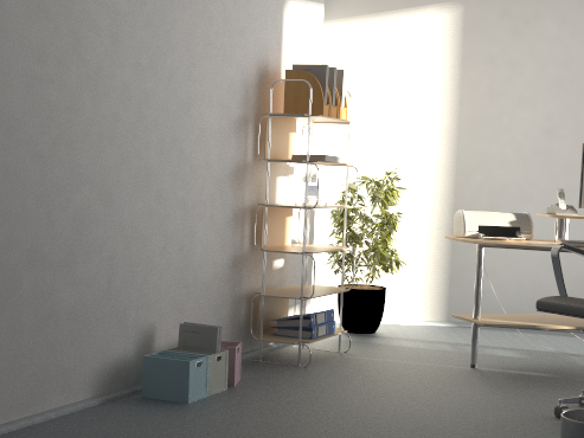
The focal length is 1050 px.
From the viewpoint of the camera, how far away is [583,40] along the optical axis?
7.59 meters

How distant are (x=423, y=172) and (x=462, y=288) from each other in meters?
0.90

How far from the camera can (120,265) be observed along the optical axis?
480cm

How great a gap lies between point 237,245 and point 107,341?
1272mm

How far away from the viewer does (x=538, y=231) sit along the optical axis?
25.1 ft

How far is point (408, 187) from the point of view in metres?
7.59

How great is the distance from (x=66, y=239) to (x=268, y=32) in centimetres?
212

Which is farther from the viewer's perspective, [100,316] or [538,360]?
[538,360]

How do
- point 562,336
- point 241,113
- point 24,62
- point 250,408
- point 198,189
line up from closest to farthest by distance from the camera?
point 24,62 < point 250,408 < point 198,189 < point 241,113 < point 562,336

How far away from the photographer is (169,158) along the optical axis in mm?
5138

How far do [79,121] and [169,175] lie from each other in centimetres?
76

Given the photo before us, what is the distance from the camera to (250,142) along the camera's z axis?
5898 mm

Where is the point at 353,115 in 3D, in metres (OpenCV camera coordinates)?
(0.44, -0.74, 7.55)

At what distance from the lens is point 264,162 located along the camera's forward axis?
6.08 metres

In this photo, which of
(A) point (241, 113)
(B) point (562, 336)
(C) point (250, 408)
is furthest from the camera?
(B) point (562, 336)

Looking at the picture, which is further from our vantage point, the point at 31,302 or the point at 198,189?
the point at 198,189

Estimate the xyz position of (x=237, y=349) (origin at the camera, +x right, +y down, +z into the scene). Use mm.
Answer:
(-269, 649, 5203)

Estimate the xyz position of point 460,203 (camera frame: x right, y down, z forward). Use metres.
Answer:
(1.22, -0.12, 7.61)

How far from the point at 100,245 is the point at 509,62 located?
3995 millimetres

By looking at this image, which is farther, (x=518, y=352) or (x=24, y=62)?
(x=518, y=352)

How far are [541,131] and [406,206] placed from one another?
1128 millimetres

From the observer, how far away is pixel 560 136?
7.61 metres

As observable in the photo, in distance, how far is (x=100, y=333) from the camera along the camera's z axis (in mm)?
4682
